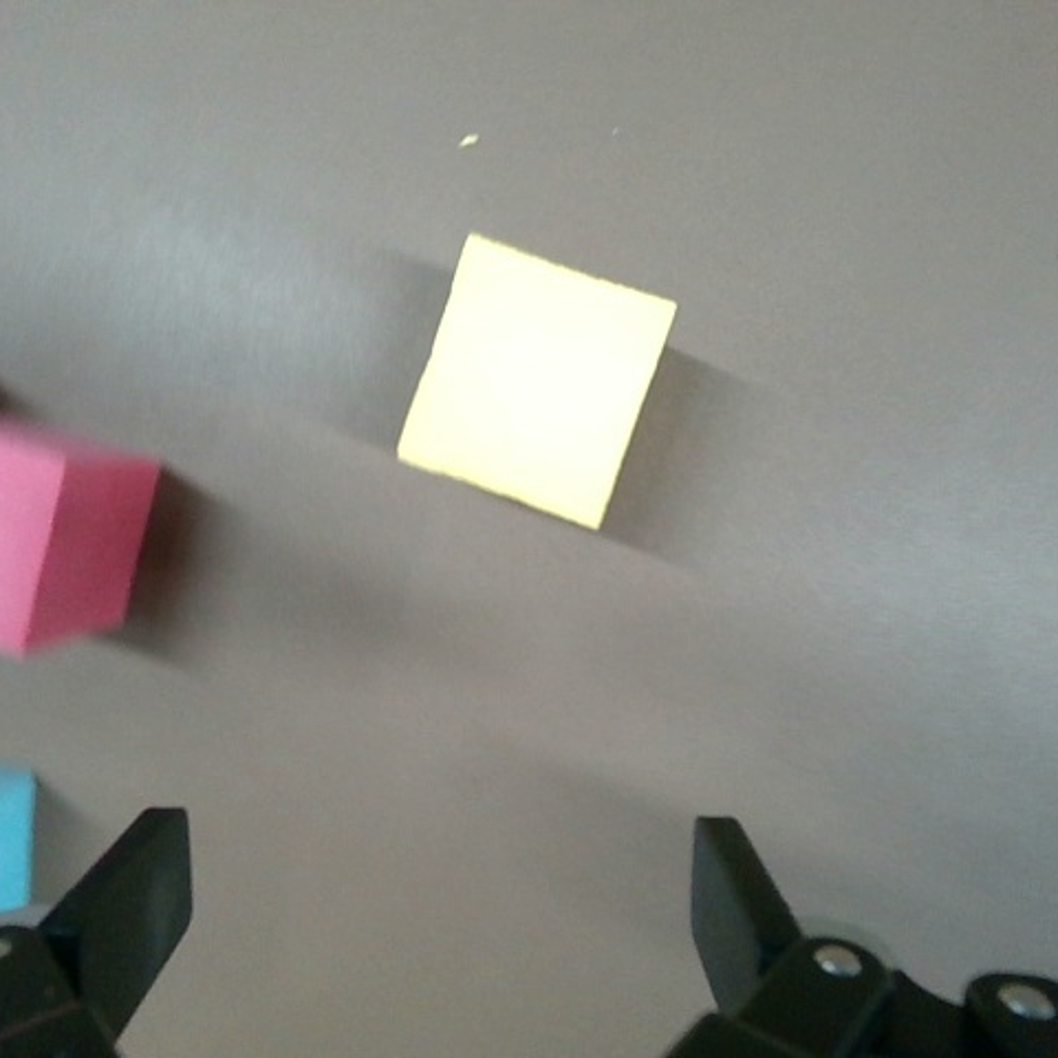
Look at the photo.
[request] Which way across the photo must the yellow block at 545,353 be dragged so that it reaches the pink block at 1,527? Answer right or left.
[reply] Left.
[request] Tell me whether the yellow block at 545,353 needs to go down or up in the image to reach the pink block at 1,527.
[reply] Down.
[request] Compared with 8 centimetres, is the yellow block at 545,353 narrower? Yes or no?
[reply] Yes.
